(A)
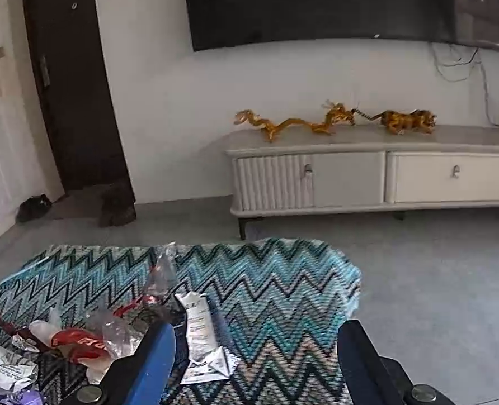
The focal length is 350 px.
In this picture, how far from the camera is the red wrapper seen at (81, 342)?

0.33 m

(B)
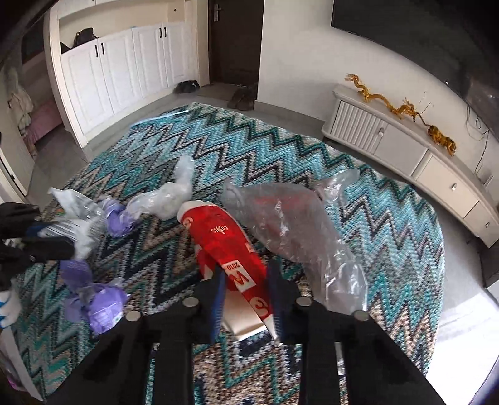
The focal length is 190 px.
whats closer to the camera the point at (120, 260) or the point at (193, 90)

the point at (120, 260)

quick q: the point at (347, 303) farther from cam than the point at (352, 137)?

no

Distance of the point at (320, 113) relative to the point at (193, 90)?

1.52 m

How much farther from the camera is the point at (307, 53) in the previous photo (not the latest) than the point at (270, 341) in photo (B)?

1.28 m

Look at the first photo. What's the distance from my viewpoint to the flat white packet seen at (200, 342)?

0.35 m

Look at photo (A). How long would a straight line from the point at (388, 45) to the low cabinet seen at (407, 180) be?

0.62 m

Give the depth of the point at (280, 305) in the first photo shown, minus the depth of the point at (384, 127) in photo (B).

-0.33 m

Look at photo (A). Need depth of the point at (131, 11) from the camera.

1.42 m

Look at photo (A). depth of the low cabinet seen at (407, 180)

1.33 m

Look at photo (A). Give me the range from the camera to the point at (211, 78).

1.50 m

